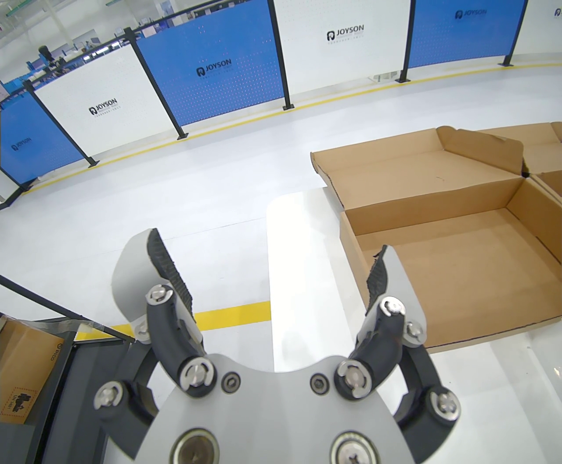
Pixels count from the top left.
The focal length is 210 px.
more distant: the point at x=214, y=83 or the point at x=188, y=215: the point at x=214, y=83
more distant: the point at x=494, y=239 or the point at x=207, y=38: the point at x=207, y=38
range the point at x=494, y=239 to the point at x=308, y=86: 9.4 feet
depth reading for the point at x=64, y=35: 7.5 feet
